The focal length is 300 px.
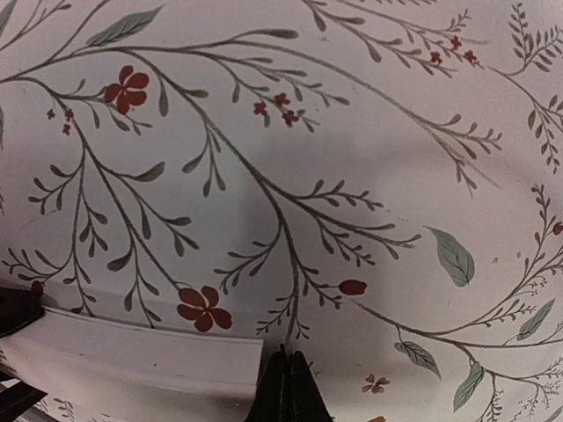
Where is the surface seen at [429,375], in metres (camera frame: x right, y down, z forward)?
(0.057, 0.065, 0.095)

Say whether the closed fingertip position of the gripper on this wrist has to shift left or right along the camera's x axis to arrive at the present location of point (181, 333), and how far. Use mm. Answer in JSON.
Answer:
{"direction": "left", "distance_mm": 36}

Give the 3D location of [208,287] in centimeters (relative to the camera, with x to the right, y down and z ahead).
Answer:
(-2.3, 2.5, 9.0)

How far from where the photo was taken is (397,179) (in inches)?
3.20

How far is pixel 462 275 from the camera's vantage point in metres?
0.086

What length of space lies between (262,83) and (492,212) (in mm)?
82

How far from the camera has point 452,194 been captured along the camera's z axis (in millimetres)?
81

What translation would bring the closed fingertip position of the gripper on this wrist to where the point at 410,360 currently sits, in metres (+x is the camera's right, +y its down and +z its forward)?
(0.045, 0.003, 0.000)

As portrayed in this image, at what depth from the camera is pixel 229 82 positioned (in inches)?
3.05

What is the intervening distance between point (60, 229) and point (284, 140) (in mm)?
86

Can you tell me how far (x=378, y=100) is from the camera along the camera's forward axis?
0.077m

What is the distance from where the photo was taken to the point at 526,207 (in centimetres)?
8.1

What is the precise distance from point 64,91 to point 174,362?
0.096m

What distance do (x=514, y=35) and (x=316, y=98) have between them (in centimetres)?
7.7

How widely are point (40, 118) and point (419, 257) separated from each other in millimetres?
138

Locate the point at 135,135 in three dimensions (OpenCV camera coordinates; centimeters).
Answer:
(-4.4, -2.2, 8.1)

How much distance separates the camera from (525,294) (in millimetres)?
88

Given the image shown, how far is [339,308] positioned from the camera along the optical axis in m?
0.090

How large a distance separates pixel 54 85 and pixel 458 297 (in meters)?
0.159

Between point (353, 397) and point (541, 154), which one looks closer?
point (541, 154)

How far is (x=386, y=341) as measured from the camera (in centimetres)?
9.2

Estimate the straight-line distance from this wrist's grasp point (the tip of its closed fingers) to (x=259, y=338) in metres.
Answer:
0.013

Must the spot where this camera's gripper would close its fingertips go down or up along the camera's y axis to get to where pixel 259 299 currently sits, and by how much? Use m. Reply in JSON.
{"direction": "up", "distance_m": 0.024}
